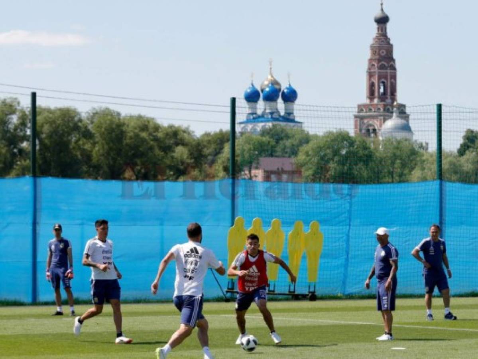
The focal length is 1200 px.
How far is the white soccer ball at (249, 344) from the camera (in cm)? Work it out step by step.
Edge pixels: (240, 343), (257, 343)
Real size ≈ 23.4 cm
Apparent size = 257 - 240 = 17 px
Depth = focal length × real size / apparent size = 1200 × 23.4 / 17 = 1651.8 cm
